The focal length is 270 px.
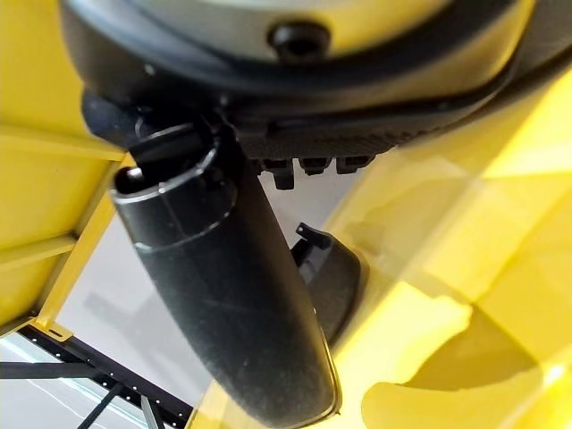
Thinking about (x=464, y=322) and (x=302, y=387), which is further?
(x=464, y=322)

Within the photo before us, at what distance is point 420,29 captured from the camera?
4.3 centimetres

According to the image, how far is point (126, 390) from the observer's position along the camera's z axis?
64.8 cm

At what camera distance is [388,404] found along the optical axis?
0.396 feet

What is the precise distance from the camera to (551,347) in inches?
3.13

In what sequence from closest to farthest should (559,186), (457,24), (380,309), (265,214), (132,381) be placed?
(457,24), (265,214), (559,186), (380,309), (132,381)

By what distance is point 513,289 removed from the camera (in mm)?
101

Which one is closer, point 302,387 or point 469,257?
point 302,387

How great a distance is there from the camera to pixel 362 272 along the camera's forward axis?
213 millimetres

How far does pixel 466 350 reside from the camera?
10.3cm

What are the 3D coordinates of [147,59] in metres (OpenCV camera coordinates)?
(-0.023, -0.028, 0.045)

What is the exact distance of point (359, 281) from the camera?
0.652 ft

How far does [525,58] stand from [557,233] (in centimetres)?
10.5

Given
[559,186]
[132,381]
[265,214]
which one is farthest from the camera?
[132,381]

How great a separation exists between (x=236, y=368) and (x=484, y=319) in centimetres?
9.5

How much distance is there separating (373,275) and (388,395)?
88mm

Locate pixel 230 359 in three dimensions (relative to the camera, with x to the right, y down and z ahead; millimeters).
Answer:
(-14, 35, 69)

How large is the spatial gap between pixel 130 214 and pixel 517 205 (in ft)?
0.494

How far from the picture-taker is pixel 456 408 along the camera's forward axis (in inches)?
3.71

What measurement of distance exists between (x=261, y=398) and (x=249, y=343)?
0.024 metres

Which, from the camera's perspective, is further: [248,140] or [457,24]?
[248,140]

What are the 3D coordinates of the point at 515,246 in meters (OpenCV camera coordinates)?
(0.093, 0.009, 0.111)
